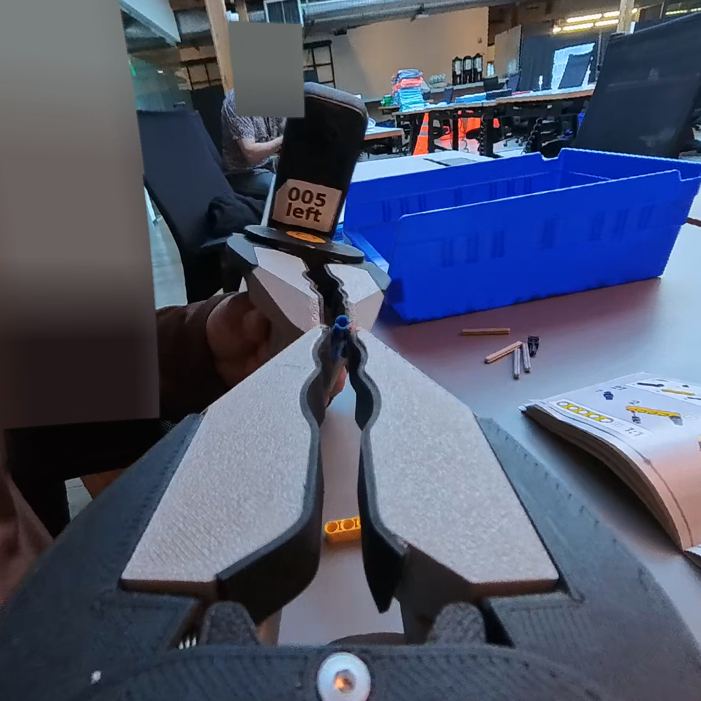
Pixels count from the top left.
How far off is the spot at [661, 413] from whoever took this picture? Looks like 24.5 centimetres.
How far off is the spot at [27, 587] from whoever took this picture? Looks like 6.1 centimetres.
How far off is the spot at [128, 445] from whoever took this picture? Looks like 40.0 centimetres.
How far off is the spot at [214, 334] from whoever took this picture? Looks like 31.0 centimetres.
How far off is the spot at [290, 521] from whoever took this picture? Looks like 7.1 centimetres.
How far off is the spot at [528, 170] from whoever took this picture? Looks like 58.1 centimetres.
